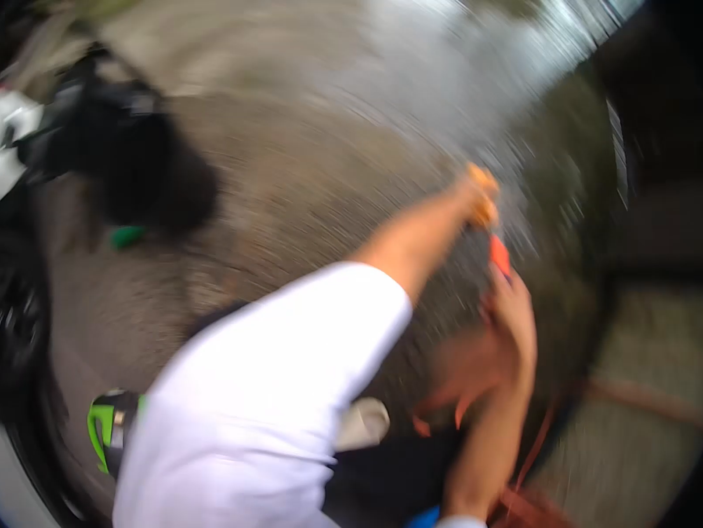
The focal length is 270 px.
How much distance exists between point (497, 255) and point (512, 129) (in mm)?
558

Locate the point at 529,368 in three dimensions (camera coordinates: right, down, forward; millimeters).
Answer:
(239, 136, 282)

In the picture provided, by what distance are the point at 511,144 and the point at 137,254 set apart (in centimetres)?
119.5

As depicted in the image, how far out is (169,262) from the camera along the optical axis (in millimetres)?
629

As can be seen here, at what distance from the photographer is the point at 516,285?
0.36 m

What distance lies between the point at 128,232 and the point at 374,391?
0.87m

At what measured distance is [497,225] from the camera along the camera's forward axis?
19.82 inches

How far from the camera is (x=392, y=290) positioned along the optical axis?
25.1cm

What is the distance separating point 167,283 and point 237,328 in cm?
63.5

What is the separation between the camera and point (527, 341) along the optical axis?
0.961 ft

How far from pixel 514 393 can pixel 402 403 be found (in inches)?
16.97

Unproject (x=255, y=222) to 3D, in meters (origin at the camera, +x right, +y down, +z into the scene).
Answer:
(-0.233, -0.102, 0.621)

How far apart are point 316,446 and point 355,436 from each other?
565mm

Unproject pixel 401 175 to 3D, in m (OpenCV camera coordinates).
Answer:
(0.127, -0.220, 0.646)

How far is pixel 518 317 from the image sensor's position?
310 mm

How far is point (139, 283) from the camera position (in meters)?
0.62

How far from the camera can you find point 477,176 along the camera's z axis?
553 mm

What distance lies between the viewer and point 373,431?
23.66 inches
